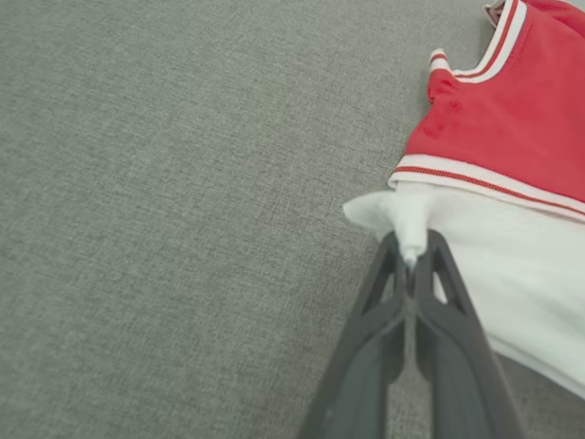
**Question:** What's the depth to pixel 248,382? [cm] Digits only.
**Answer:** 14.9

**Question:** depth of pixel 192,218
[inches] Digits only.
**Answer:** 6.8

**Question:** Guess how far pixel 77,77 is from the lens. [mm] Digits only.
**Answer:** 203

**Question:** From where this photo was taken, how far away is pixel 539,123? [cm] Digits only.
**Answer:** 20.5

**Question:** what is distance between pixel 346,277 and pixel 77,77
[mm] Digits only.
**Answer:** 134

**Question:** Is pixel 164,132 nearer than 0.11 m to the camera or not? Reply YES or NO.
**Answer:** NO

